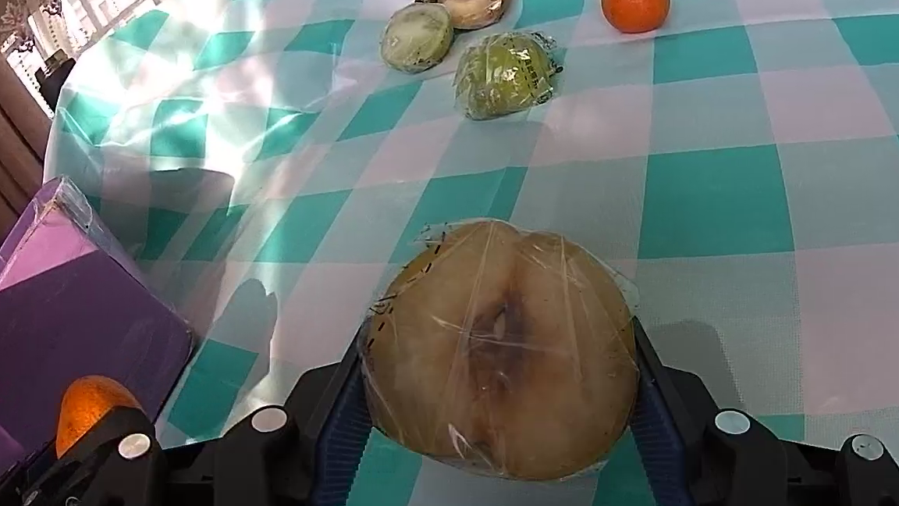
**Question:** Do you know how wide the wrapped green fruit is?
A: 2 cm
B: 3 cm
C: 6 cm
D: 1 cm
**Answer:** C: 6 cm

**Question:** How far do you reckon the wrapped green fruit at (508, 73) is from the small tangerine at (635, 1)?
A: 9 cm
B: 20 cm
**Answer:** A: 9 cm

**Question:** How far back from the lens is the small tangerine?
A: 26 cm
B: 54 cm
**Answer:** A: 26 cm

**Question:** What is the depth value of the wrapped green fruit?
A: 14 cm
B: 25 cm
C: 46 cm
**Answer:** B: 25 cm

